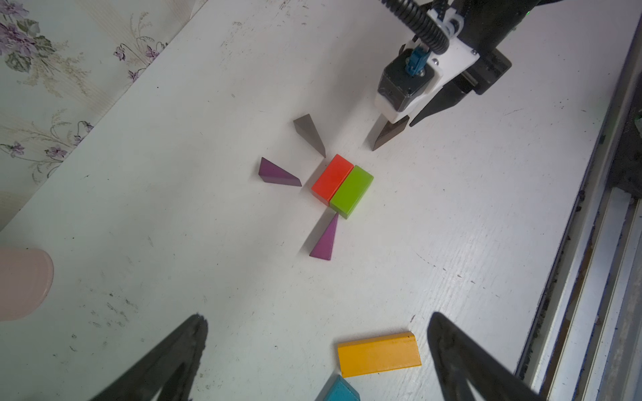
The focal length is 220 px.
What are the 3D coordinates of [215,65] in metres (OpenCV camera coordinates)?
(-0.186, -0.224, 0.409)

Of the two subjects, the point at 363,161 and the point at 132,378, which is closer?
the point at 132,378

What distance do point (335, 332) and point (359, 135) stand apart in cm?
25.9

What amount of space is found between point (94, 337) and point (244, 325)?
205mm

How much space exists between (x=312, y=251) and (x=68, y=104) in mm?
470

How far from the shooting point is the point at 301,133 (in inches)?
13.50

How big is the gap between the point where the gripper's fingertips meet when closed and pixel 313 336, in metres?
0.214

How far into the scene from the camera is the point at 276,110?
371 mm

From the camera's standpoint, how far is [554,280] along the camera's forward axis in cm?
27.7

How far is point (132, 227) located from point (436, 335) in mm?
407

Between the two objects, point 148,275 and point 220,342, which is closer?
point 220,342

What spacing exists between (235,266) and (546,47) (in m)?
0.577

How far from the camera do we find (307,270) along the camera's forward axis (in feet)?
0.984

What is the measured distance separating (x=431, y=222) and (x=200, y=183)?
340mm

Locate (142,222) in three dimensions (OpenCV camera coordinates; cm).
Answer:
(-26.2, 3.5, 33.7)

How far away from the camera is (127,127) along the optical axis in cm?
38.8

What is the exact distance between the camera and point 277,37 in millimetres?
415

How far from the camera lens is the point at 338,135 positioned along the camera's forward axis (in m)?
0.350

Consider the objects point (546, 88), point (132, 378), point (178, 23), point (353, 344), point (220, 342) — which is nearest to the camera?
point (132, 378)

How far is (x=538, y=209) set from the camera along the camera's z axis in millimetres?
297

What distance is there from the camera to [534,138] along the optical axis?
0.324m

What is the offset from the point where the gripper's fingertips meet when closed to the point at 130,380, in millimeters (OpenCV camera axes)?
(-52, -3, -32)

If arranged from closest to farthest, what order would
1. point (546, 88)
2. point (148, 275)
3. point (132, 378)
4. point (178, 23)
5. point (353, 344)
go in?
1. point (132, 378)
2. point (353, 344)
3. point (148, 275)
4. point (546, 88)
5. point (178, 23)

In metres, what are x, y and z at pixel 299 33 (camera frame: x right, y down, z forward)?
(-0.033, -0.281, 0.412)

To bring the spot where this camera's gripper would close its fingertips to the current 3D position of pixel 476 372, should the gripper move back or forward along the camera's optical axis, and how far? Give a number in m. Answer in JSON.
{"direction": "back", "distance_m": 0.028}

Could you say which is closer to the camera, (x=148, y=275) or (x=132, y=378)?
(x=132, y=378)

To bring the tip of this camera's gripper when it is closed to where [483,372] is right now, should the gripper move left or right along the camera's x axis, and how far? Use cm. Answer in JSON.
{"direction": "right", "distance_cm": 4.8}
